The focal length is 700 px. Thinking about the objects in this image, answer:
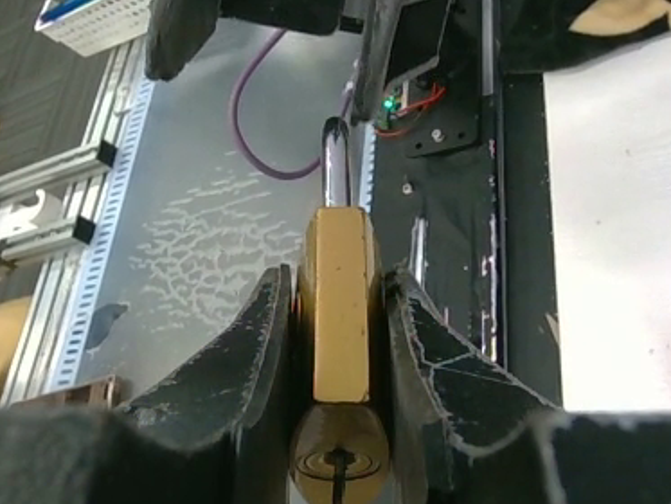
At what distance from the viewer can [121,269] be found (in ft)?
2.565

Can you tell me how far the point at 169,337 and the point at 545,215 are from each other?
14.79 inches

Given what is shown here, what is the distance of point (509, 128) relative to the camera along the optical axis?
57.6cm

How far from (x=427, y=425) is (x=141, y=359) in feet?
2.193

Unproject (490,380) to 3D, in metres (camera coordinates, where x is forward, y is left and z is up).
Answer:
(0.088, -0.019, -0.016)

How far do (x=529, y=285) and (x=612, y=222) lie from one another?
74 millimetres

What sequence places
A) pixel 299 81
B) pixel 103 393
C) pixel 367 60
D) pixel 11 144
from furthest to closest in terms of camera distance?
pixel 11 144
pixel 299 81
pixel 103 393
pixel 367 60

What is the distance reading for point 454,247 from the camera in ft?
1.812

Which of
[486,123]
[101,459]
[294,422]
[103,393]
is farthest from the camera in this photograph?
[103,393]

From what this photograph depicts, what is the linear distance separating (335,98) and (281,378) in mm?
636

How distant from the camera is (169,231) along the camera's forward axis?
29.97 inches

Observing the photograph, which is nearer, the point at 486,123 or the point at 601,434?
the point at 601,434

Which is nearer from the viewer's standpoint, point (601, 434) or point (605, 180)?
point (601, 434)

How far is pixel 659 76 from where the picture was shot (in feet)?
1.681

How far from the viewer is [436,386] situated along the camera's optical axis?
8.6cm

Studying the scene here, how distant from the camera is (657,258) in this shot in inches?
18.24

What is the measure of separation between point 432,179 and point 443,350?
1.647 ft

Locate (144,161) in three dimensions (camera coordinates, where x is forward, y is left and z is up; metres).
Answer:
(0.843, 0.229, 0.110)

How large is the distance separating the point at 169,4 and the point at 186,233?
0.599 meters

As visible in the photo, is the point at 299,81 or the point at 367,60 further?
the point at 299,81

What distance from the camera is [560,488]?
0.034m

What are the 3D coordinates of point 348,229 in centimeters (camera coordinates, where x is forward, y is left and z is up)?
(12.9, -0.2, 0.4)

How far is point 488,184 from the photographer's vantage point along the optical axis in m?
0.559
